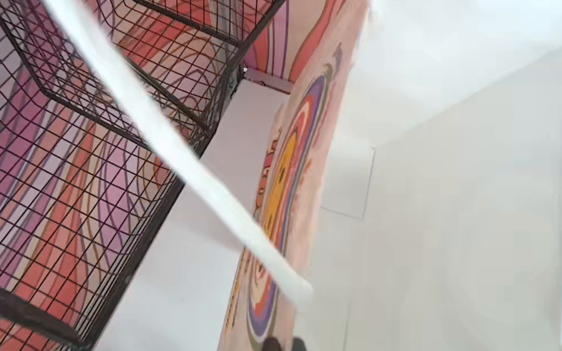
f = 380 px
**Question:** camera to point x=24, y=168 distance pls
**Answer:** 33.7 cm

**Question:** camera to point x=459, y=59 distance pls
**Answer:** 20.0 cm

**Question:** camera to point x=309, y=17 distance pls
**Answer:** 54.5 cm

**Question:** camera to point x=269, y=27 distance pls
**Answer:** 58.2 cm

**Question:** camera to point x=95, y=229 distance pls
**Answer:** 46.5 cm

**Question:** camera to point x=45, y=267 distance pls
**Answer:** 38.8 cm

